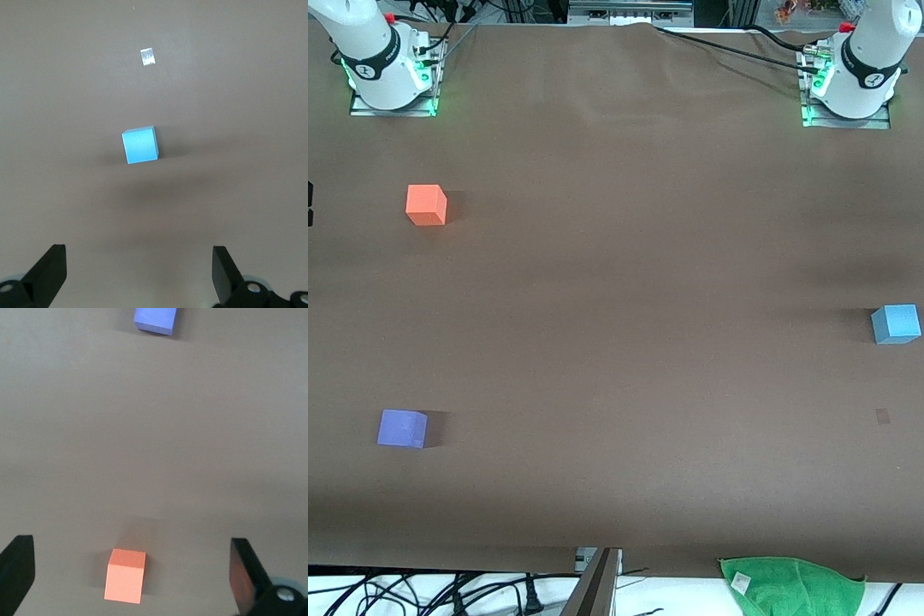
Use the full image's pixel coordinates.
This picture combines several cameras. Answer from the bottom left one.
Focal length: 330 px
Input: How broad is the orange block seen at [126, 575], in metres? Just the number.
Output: 0.06
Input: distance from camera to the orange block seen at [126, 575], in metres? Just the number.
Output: 0.55
